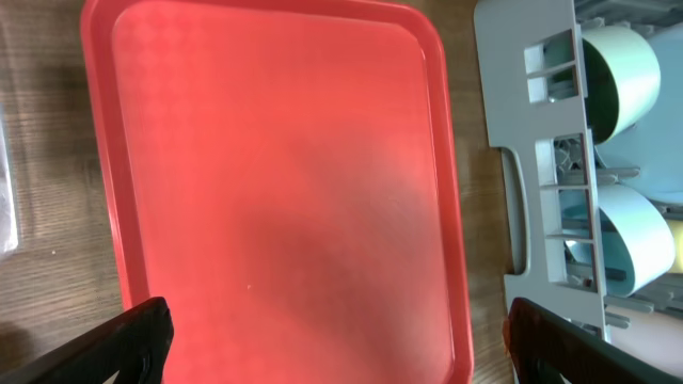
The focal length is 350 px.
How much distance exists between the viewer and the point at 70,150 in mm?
223

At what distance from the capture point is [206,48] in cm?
26.0

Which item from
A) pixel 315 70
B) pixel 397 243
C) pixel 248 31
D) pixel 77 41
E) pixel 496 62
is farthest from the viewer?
pixel 496 62

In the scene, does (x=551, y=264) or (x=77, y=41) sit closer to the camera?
(x=77, y=41)

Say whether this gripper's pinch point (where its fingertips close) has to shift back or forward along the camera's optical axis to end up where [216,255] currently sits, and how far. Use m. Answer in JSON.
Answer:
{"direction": "forward", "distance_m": 0.167}

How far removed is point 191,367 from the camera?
25.3 cm

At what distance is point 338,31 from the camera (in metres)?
0.31

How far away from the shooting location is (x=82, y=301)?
0.739 ft

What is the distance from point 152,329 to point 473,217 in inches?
14.20

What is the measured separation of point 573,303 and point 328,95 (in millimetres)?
319

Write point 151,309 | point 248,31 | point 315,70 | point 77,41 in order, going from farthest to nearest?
point 315,70 > point 248,31 > point 77,41 > point 151,309

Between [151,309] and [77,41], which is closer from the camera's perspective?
[151,309]

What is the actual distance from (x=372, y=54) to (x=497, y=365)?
1.241ft

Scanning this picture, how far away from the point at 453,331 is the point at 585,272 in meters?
0.14

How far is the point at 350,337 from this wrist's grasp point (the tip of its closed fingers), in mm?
240

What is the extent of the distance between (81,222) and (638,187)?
52.4 cm

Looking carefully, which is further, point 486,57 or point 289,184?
point 486,57

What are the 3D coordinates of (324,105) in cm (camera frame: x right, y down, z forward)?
(-1.5, -7.7, 30.4)

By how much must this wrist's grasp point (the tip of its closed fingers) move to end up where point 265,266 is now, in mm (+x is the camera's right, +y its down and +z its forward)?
(-61, 25, 184)

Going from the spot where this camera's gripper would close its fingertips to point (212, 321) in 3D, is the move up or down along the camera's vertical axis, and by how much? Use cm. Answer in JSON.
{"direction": "down", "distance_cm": 6.3}

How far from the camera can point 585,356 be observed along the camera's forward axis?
0.07m

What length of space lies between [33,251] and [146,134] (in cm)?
9.9

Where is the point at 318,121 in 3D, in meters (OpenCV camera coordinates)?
(-0.020, -0.063, 0.302)

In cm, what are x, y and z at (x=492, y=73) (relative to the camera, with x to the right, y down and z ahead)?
(16.7, -13.3, 38.2)

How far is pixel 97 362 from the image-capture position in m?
0.07

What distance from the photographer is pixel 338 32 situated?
310 millimetres

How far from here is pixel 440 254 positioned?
0.36m
